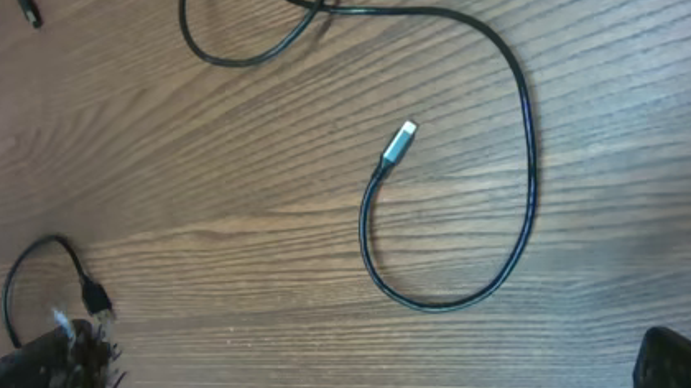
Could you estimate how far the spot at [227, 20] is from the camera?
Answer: 405 mm
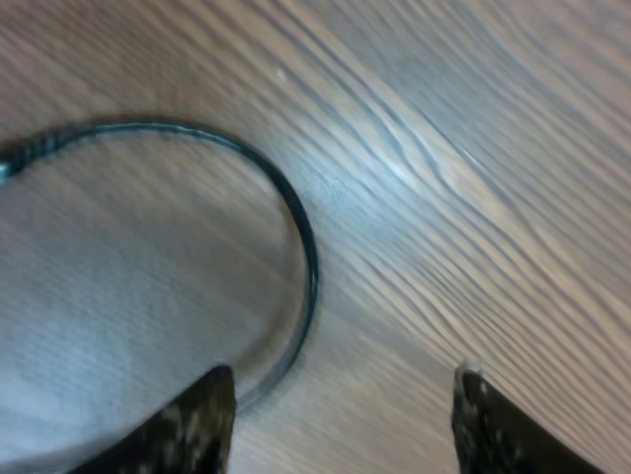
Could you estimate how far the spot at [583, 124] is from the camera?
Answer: 170 mm
